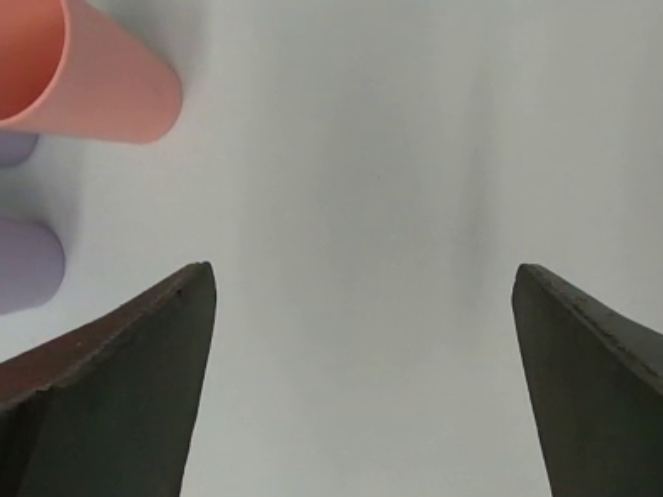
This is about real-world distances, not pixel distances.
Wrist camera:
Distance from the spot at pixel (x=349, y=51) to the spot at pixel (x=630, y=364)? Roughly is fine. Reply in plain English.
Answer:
Approximately 14 inches.
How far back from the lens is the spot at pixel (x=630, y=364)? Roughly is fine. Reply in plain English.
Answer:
I'd say 3 inches.
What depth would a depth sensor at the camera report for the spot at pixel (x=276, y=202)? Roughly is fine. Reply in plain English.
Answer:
Approximately 16 inches.
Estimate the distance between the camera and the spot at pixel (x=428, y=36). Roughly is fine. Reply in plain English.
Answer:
15 inches, roughly.
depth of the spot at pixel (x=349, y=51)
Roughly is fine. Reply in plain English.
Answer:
Maybe 16 inches.
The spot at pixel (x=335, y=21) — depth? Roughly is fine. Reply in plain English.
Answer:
Roughly 16 inches from the viewpoint.
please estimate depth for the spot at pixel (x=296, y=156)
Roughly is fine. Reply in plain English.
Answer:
Around 16 inches.
